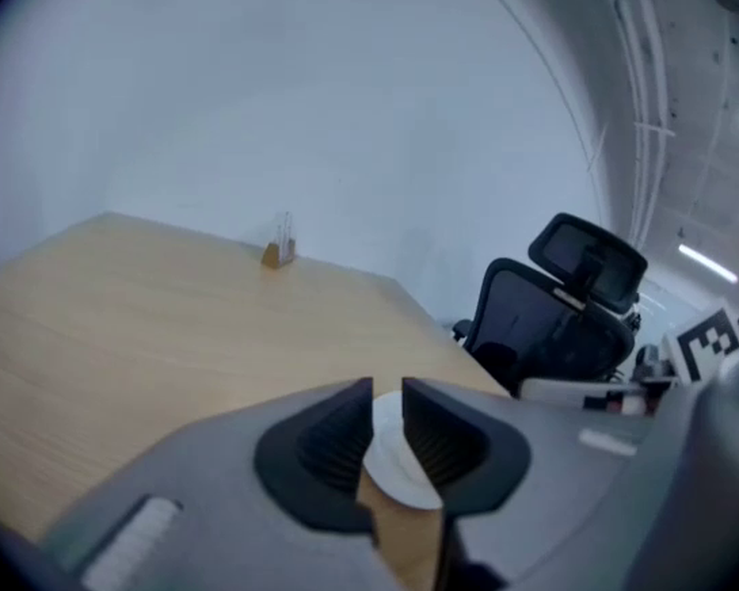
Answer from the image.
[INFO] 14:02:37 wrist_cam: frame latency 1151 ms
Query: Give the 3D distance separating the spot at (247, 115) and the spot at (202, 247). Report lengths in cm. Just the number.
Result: 35.7
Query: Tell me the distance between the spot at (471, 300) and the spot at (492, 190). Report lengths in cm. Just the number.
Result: 56.2
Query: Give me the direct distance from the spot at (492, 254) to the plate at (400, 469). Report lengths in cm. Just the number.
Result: 102.9
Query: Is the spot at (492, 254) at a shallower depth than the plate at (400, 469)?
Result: No
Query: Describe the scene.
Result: A gripper is held over a light wooden table, with a round white object between its dark fingers. A small brown and clear item sits near the far edge of the table, in front of a plain pale wall. To the right are a black mesh office chair and part of a black-and-white marker.
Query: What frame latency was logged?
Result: The logged frame latency was 1151 ms.
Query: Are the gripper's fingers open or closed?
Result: Open
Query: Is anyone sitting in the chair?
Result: No, it's empty.
